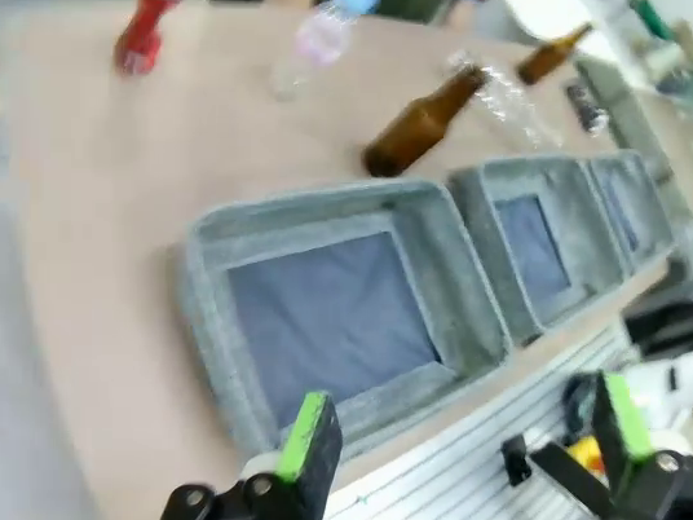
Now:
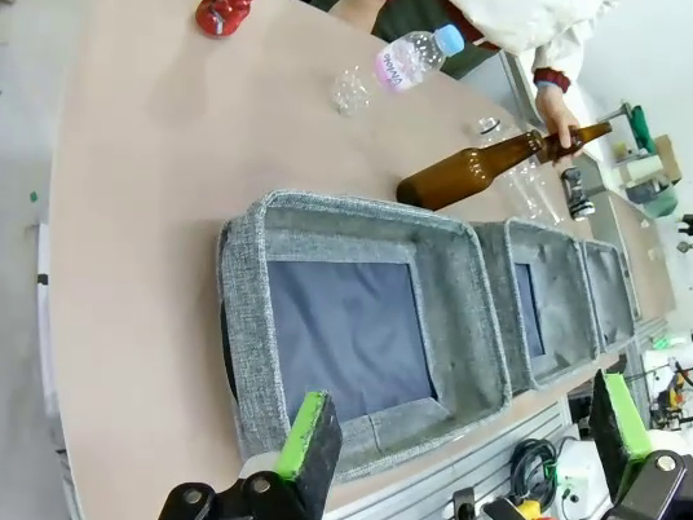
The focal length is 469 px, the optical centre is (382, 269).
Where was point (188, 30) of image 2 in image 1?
[111, 77]
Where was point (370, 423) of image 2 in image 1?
[368, 400]
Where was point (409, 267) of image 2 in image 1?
[389, 234]
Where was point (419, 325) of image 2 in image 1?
[411, 290]
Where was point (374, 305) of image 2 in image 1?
[354, 283]
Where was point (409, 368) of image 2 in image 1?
[405, 336]
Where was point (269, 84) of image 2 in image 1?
[205, 97]
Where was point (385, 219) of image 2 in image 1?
[336, 200]
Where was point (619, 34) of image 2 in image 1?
out of view
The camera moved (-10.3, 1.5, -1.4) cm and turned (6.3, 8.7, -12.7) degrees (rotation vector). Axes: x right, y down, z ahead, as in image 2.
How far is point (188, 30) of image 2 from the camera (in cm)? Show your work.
Same point in image 1: (111, 77)
Lens distortion: too large to triangulate
Depth ≈ 41.0 cm
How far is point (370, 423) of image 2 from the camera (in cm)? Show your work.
Same point in image 1: (368, 400)
Lens distortion: small
Without the rotation = (368, 400) rotated by (-6.3, -8.7, 12.7) degrees = (258, 446)
Disparity in x = 258 − 370 = -112 px
Pixels from centre = 258 − 382 = -124 px
Depth = (focal length × move right − pixels from centre × move ahead) / disparity = (469 × (-10.3) − (-124) × (-1.4)) / (-112) = (-4830.7 − 173.6) / (-112) = -5004.3 / (-112) = 44.7 cm
